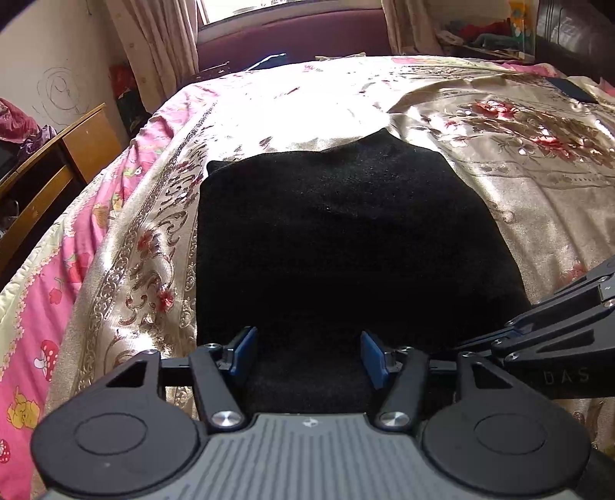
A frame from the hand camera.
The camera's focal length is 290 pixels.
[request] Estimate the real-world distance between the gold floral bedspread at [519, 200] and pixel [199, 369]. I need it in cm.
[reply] Looks like 31.1cm.
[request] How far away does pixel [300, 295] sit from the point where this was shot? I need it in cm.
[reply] About 14.8cm.
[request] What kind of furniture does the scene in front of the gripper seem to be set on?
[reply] A bed with a bedspread
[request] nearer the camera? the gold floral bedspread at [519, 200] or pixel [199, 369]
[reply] Going with pixel [199, 369].
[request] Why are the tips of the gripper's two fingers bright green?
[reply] The tips of the gripper's fingers are actually blue, not green.
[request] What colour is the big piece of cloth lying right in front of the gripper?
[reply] The cloth in front of the gripper is black.
